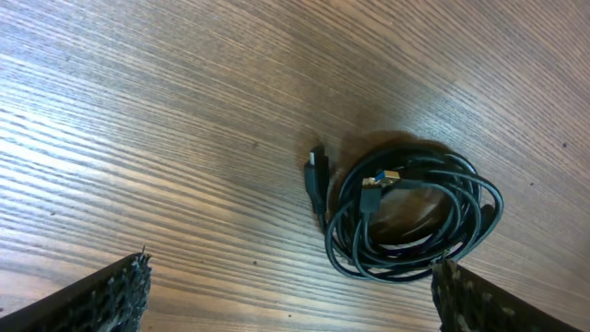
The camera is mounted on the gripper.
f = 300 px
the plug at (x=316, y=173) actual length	48 mm
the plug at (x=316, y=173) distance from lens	202 mm
